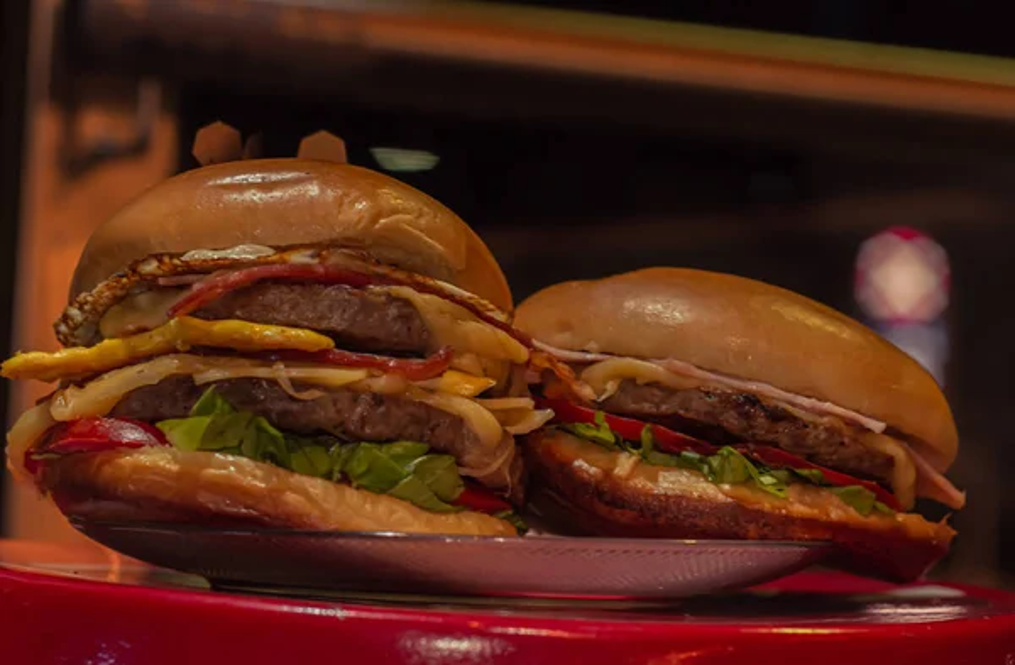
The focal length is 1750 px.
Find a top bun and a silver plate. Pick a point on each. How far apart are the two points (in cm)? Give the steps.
Top bun: at (295, 220), depth ≈ 41.1 cm
Silver plate: at (454, 562), depth ≈ 37.2 cm
Gap across the image ≈ 8.4 cm
Depth gap = 41.1 − 37.2 = 3.9 cm
Total distance = √(gap across the image² + depth gap²) = √(8.4² + 3.9²) = 9.3 cm
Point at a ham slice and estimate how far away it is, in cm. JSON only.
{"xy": [922, 467], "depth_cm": 50.1}
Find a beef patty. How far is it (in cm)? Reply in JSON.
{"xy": [318, 413], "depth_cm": 40.8}
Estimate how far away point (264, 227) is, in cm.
41.0
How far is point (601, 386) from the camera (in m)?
0.478
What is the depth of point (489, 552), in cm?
36.5
